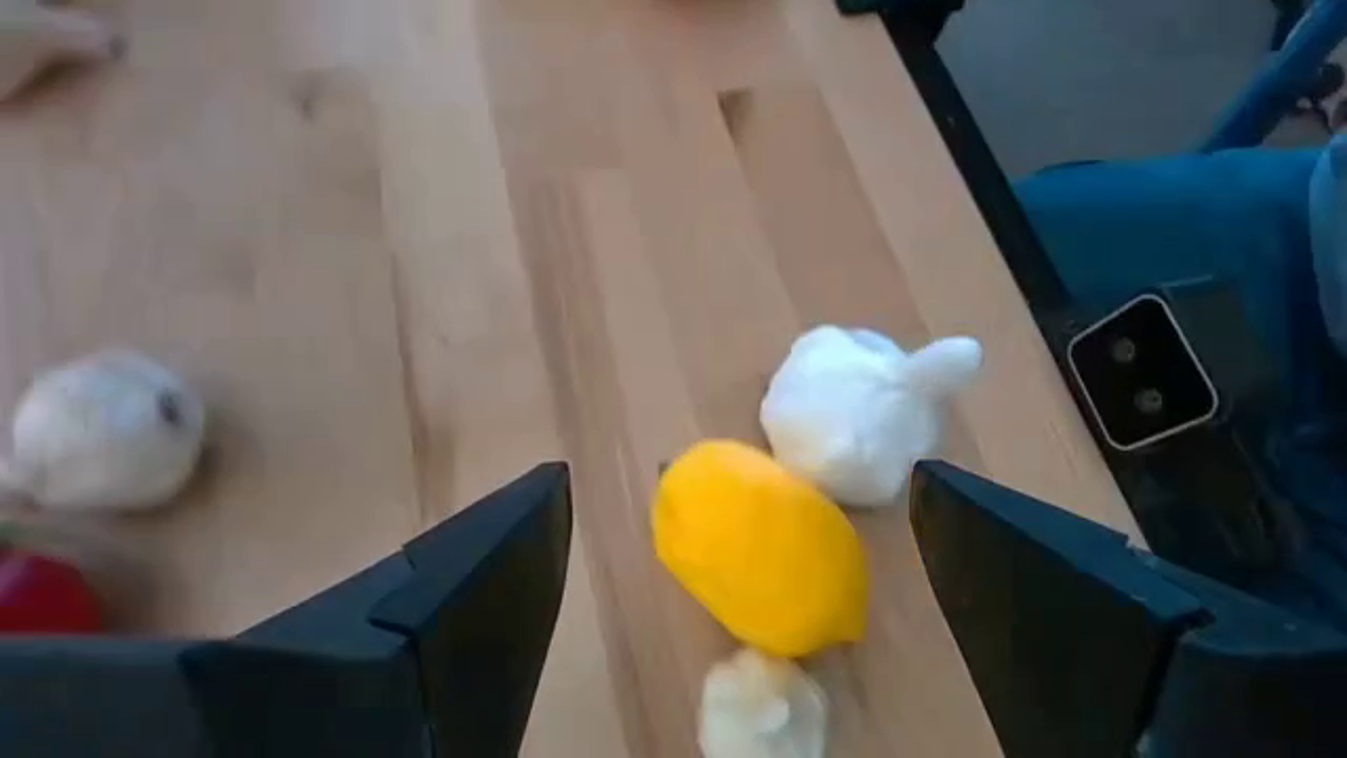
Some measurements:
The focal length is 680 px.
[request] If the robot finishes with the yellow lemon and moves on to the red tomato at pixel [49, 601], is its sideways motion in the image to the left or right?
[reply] left
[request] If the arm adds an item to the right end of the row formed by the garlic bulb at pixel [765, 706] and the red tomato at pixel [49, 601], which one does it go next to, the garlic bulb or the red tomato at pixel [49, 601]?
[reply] the garlic bulb
